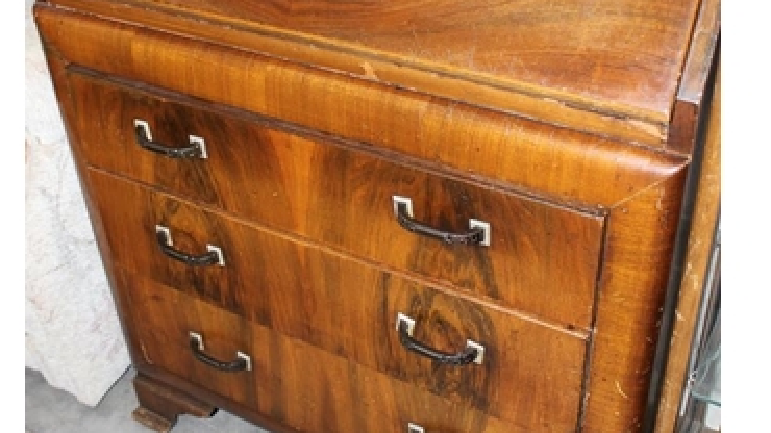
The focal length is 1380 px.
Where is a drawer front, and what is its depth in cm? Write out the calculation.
Pixel: (349, 198)
Edge pixels: (73, 111), (594, 277)
Span in pixels = √((594 − 73)² + (277 − 111)²) = 547 px
Physical span ≈ 58.6 cm
Depth = focal length × physical span ÷ span in pixels = 1380 × 58.6 ÷ 547 = 147.8 cm
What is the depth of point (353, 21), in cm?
138.6
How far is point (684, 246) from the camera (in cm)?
134.7
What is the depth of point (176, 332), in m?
1.819
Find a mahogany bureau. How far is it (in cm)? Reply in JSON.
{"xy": [394, 69], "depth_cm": 136.5}
